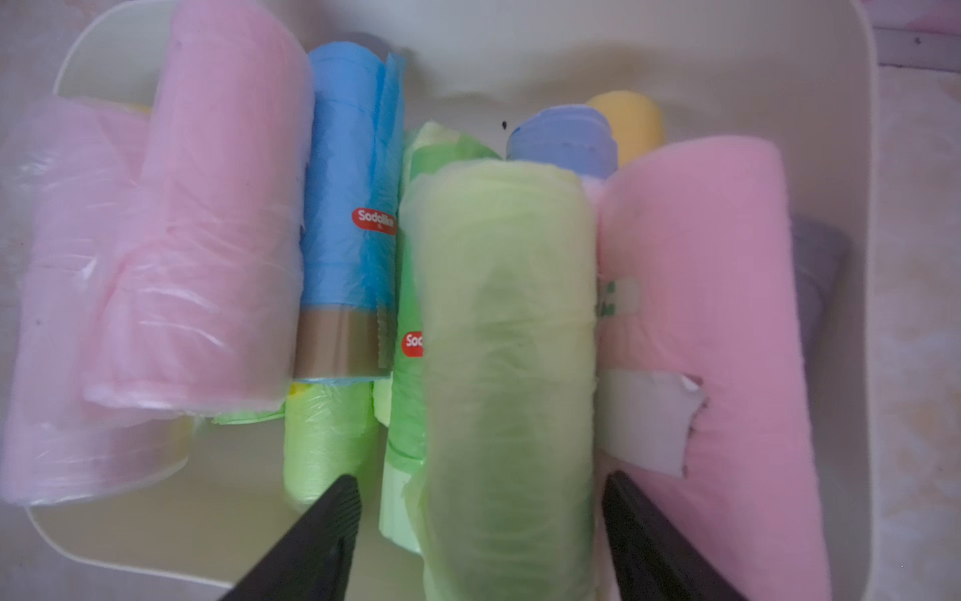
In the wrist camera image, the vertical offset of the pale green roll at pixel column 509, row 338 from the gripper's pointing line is 4.4 centimetres up.
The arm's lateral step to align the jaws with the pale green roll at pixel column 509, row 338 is 0.8 centimetres to the right.
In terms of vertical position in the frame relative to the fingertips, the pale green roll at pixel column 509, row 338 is further up.
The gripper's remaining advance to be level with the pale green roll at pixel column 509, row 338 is 0.6 centimetres.
